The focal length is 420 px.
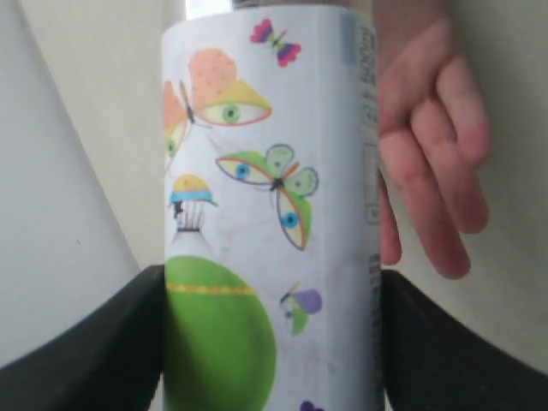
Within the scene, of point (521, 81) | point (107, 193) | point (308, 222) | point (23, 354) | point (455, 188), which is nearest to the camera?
point (308, 222)

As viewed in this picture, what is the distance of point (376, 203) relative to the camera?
10.6cm

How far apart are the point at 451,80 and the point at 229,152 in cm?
14.0

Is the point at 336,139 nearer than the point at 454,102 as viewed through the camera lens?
Yes

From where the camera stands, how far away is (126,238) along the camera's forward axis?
470 millimetres

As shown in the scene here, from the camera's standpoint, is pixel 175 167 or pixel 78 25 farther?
pixel 78 25

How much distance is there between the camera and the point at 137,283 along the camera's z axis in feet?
0.33

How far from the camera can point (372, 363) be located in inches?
3.93

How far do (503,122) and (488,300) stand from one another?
0.11 m

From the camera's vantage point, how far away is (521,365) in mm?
73

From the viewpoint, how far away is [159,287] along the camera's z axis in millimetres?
103

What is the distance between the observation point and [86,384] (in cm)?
6.6

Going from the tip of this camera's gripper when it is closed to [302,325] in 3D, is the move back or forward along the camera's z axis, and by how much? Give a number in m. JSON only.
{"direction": "back", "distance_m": 0.025}

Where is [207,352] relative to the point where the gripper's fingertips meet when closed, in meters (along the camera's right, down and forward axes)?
(-0.016, 0.006, -0.024)

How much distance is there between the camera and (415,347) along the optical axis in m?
0.09

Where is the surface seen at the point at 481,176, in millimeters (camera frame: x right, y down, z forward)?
(124, -6, 252)

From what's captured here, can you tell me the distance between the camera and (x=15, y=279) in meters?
0.38

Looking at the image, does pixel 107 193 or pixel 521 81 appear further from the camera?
pixel 107 193

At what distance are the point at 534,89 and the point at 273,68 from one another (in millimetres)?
192

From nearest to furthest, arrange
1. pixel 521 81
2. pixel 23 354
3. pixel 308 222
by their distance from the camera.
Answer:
1. pixel 308 222
2. pixel 521 81
3. pixel 23 354

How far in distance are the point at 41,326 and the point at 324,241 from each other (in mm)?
380

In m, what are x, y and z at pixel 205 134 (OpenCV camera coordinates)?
(-0.016, -0.012, 0.101)

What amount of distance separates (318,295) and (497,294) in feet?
0.71

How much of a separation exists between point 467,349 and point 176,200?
0.07 m

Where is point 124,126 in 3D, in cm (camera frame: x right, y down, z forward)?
(-14.7, -6.0, 42.0)

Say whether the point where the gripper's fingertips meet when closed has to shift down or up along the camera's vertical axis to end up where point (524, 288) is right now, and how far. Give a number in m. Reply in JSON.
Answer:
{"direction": "down", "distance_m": 0.029}

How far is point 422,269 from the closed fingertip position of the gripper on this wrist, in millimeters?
196
